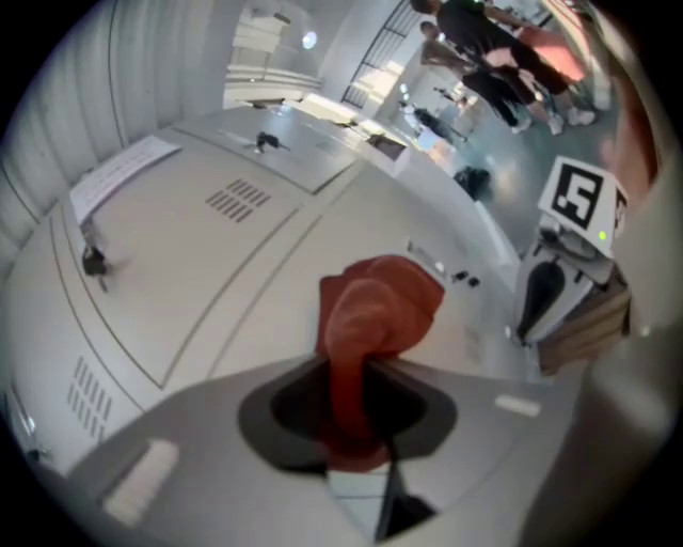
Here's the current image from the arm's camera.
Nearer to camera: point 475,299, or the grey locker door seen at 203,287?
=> The grey locker door seen at 203,287
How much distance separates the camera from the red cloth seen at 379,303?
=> 10.3 cm
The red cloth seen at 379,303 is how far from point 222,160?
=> 31.2 cm
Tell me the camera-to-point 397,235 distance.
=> 27.9 cm
